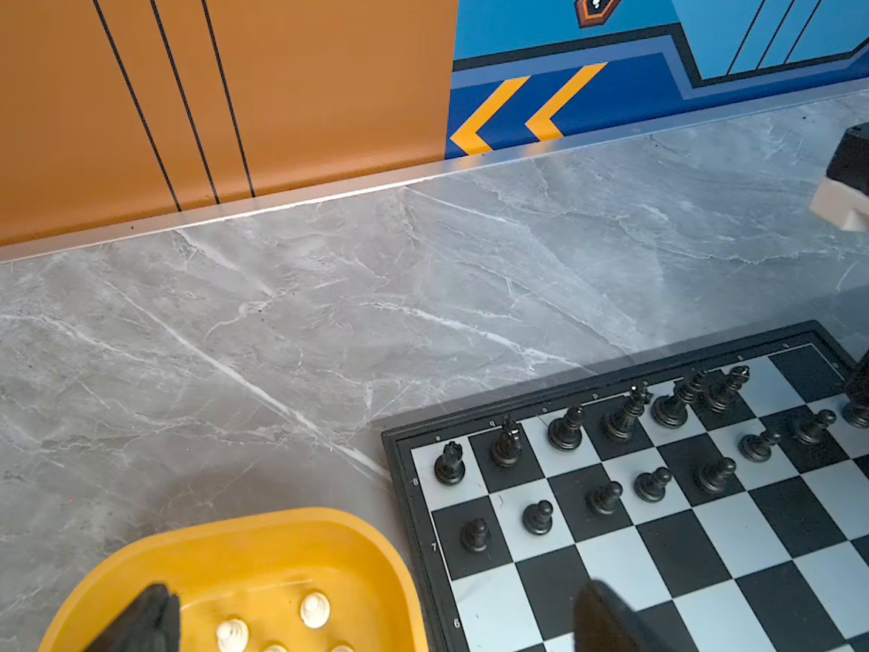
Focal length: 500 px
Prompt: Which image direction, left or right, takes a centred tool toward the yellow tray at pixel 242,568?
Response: left

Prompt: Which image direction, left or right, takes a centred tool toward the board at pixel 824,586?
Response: right

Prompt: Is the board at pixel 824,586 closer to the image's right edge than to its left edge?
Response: yes

